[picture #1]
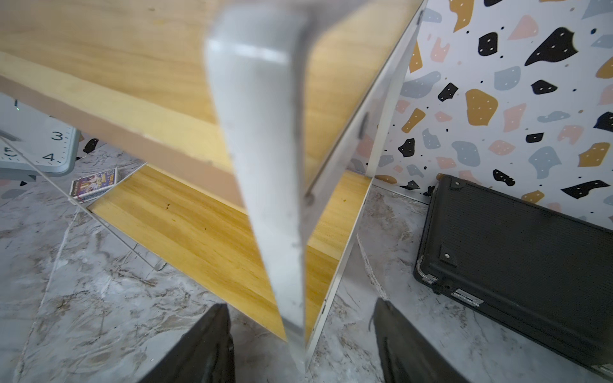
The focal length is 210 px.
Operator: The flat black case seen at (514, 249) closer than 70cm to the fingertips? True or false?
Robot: true
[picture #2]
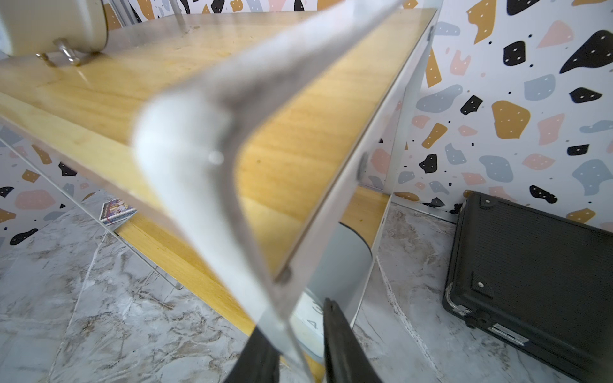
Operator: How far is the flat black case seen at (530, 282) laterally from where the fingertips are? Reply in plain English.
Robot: My estimate is 29.9cm to the right.
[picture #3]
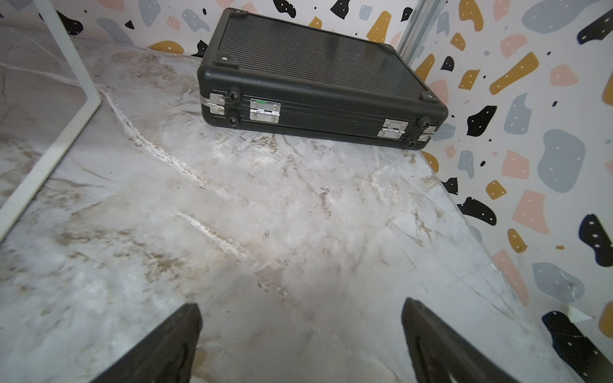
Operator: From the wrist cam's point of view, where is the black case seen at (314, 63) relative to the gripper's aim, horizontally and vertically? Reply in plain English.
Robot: Approximately 1.3cm to the right and 10.1cm up.
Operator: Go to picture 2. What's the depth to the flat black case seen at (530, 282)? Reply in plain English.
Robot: Around 28.1cm.
